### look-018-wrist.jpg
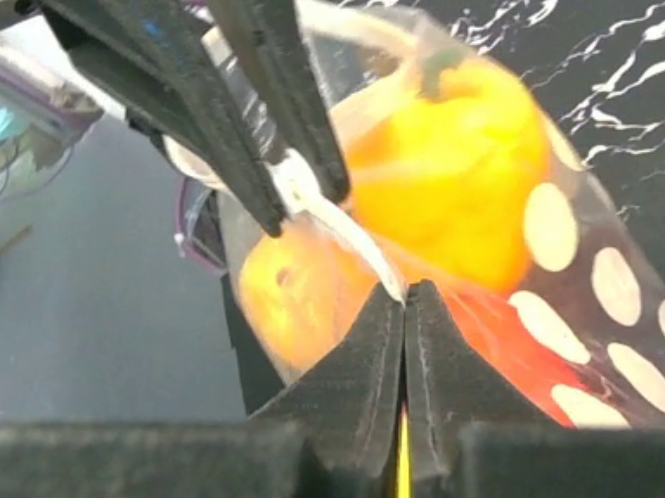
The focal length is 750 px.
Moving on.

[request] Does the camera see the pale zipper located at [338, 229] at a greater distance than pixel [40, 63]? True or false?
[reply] False
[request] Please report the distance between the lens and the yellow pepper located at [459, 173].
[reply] 20.8 cm
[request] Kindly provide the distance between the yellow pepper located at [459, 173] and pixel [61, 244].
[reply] 59.2 cm
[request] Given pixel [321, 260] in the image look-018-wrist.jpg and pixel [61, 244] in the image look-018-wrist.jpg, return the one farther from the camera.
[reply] Pixel [61, 244] in the image look-018-wrist.jpg
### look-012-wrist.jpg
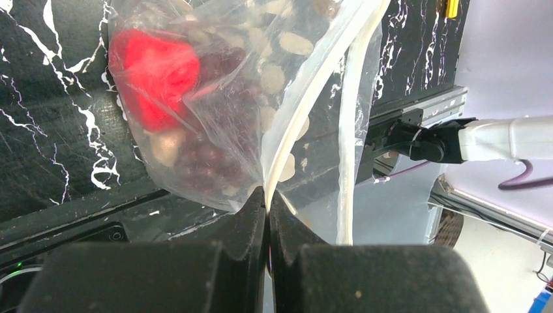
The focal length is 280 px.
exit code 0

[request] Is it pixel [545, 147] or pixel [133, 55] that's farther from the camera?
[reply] Pixel [545, 147]
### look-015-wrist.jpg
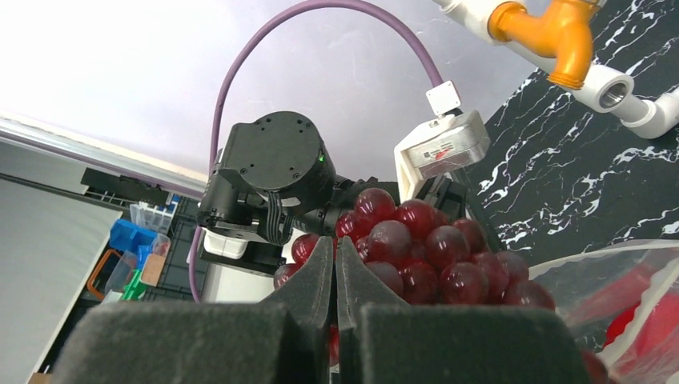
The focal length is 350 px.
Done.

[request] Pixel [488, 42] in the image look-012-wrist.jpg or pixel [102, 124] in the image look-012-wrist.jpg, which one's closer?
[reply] Pixel [102, 124] in the image look-012-wrist.jpg
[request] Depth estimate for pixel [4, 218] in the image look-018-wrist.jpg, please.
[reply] 82.6 cm
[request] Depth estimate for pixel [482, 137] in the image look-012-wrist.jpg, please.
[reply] 42.1 cm
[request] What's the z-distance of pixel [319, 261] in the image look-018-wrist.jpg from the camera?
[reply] 17.1 cm
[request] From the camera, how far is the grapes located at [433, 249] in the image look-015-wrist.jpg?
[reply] 15.8 cm
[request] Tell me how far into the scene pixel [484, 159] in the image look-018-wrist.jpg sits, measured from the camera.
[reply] 21.1 cm
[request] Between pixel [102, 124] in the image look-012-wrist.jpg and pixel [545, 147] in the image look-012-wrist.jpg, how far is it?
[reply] 53.7 cm
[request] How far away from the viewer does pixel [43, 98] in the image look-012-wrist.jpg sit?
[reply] 24.9 cm
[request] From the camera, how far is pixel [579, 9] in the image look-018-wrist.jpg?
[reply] 46.3 cm
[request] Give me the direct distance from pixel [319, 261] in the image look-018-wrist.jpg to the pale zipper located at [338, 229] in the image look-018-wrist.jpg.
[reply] 1.4 cm
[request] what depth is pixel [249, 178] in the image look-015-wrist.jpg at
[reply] 21.3 cm
